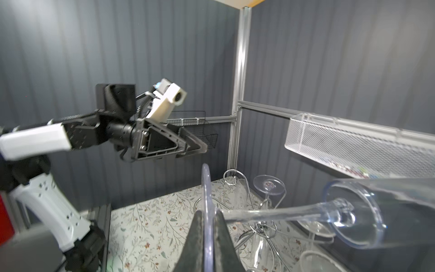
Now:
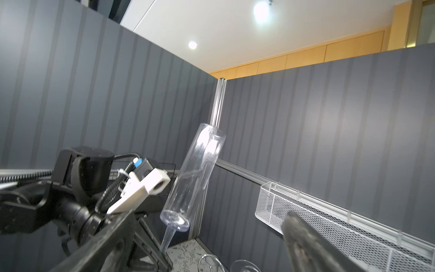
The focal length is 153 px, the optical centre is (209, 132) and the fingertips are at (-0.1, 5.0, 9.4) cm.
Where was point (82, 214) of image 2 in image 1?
[127, 129]
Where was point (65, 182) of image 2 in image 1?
[106, 108]
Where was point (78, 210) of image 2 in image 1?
[123, 127]
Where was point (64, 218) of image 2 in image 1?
[115, 134]
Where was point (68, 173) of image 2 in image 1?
[106, 101]
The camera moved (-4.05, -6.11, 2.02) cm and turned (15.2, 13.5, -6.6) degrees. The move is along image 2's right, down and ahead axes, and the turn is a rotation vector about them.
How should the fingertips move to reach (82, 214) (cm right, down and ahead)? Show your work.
In image 1: (127, 129)
Lens distortion: small, but non-square pixels can throw off triangulation
Depth by eye ≈ 22.5 cm
Right of the camera ≈ -18.7 cm
Down from the camera ≈ 11.4 cm
From the fingertips = (right, down, depth) - fingertips = (-18.7, 11.4, 22.5) - (-0.1, 5.0, 9.4) = (-18.6, 6.4, 13.1) cm
Between the fingers? no
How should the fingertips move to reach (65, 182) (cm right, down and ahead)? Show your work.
In image 1: (106, 108)
Lens distortion: small, but non-square pixels can throw off triangulation
Depth by eye ≈ 24.0 cm
Right of the camera ≈ -22.7 cm
Down from the camera ≈ 7.3 cm
From the fingertips = (right, down, depth) - fingertips = (-22.7, 7.3, 24.0) - (-0.1, 5.0, 9.4) = (-22.6, 2.3, 14.6) cm
Between the fingers? no
